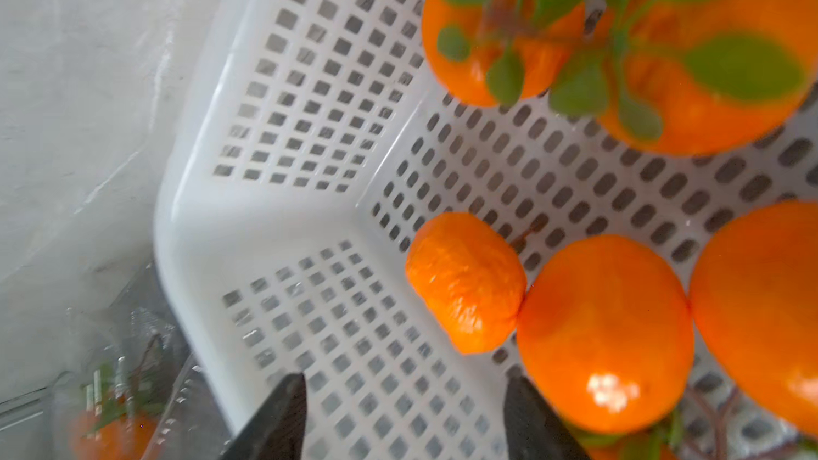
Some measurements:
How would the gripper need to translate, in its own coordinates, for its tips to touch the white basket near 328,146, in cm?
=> left 4.6 cm, up 1.4 cm, forward 12.6 cm
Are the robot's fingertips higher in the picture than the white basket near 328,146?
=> no
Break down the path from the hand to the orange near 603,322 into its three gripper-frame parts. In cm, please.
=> right 5.9 cm, up 0.1 cm, forward 2.2 cm
